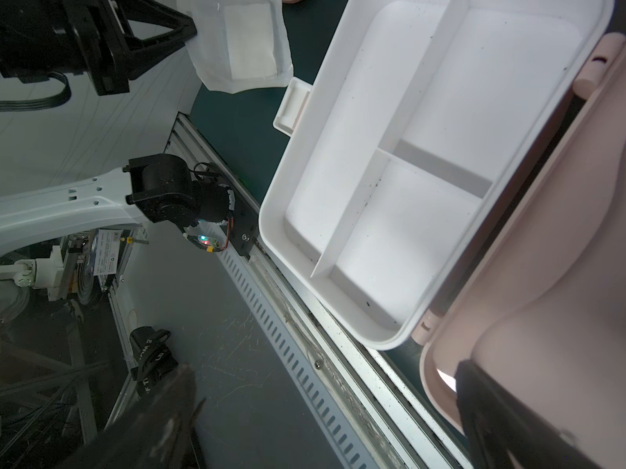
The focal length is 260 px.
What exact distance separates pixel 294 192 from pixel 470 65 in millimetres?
162

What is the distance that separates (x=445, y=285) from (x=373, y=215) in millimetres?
71

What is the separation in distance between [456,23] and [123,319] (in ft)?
2.999

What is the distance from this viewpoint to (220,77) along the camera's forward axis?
0.938 feet

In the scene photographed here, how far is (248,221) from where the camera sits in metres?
0.440

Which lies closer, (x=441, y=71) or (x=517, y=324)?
(x=517, y=324)

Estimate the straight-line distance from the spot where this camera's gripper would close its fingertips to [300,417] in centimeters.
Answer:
31.8

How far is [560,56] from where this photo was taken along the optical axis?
14.1cm

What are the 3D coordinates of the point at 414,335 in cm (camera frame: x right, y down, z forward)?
(6.1, 5.6, 15.7)

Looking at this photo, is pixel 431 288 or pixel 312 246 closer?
pixel 431 288

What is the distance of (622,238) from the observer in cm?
13.1

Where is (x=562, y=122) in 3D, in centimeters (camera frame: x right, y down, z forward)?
(13.4, -5.6, 13.7)

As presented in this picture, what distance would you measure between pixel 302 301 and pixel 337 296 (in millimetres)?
180

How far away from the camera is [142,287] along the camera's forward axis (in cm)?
69.3

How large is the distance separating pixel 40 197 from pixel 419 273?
43.5 cm

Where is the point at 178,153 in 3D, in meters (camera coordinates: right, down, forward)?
(-0.313, -0.177, 0.620)

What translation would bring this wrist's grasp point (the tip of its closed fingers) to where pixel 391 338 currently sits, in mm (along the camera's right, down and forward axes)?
(46, 10, 66)

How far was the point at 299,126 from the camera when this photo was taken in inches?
8.76

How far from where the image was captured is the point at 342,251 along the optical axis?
0.214 meters

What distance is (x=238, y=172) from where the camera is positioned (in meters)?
0.487

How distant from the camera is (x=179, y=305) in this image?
57.4 cm

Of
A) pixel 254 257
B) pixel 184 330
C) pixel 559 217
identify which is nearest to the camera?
pixel 559 217

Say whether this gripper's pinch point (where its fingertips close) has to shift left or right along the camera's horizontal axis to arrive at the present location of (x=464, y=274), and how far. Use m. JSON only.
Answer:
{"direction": "right", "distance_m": 0.089}

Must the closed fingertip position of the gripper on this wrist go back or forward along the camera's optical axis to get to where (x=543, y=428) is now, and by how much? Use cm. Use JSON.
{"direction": "back", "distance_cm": 3.4}

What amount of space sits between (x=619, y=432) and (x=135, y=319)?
33.28 inches

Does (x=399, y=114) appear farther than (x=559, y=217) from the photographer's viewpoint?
Yes

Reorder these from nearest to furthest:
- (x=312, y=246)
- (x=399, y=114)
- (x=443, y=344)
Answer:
(x=443, y=344)
(x=399, y=114)
(x=312, y=246)
